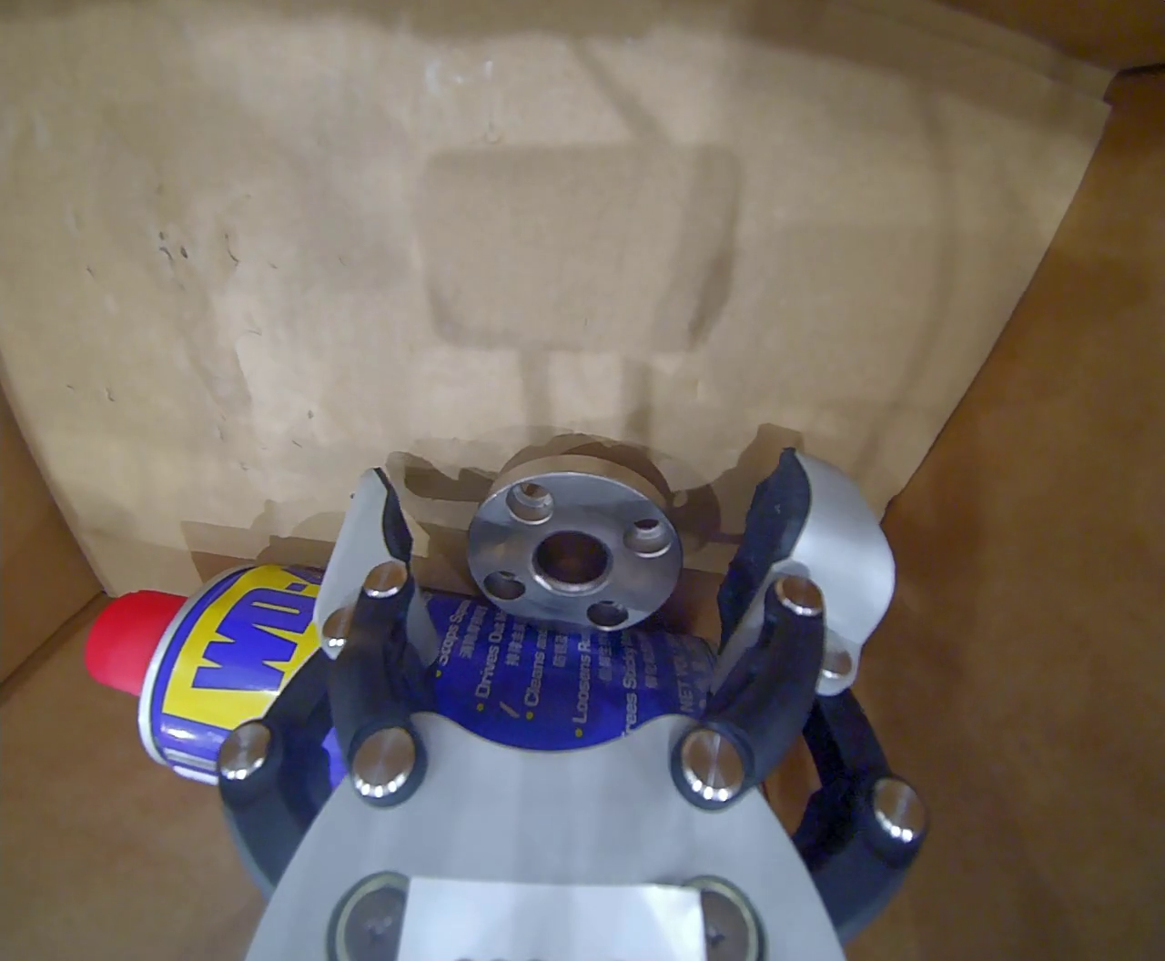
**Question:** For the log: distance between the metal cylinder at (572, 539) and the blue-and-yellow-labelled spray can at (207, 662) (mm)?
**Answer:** About 100 millimetres.

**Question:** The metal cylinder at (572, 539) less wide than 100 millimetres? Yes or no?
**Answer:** Yes.

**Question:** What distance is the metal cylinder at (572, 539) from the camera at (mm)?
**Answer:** It's 116 millimetres away.

